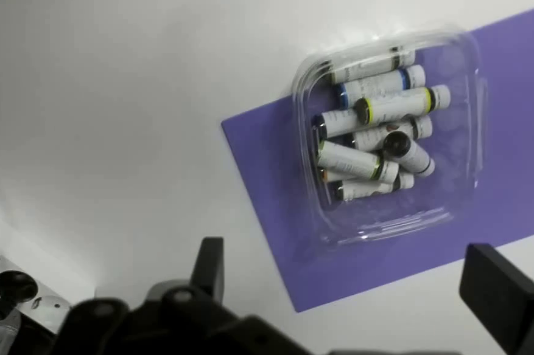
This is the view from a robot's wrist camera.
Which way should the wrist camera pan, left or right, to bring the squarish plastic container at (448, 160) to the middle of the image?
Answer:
Right.
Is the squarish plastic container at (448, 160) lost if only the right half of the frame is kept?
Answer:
No.
